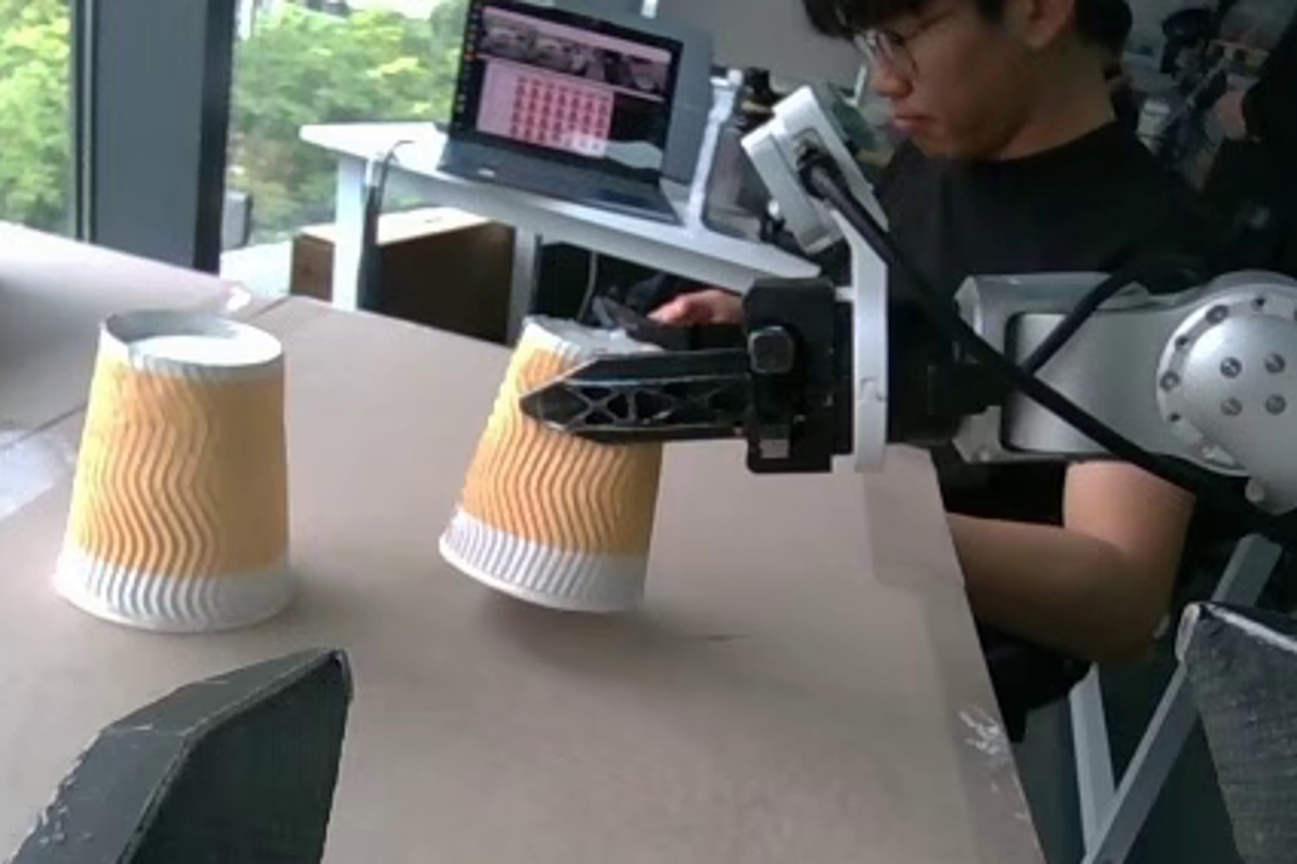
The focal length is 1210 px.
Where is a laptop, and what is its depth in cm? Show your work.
Pixel: (569, 93)
Opposite edges: (459, 83), (668, 128)
Span in pixels = √((668 − 459)² + (128 − 83)²) = 214 px
Actual span ≈ 26.6 cm
Depth = focal length × actual span ÷ span in pixels = 1210 × 26.6 ÷ 214 = 150.4 cm
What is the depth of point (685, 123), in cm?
153.6
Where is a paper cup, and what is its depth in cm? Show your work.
Pixel: (175, 548)
Opposite edges: (173, 312), (173, 630)
Span in pixels = 630 − 312 = 318 px
Actual span ≈ 10.0 cm
Depth = focal length × actual span ÷ span in pixels = 1210 × 10.0 ÷ 318 = 38.1 cm
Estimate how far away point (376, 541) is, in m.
0.453
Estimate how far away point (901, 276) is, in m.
0.355
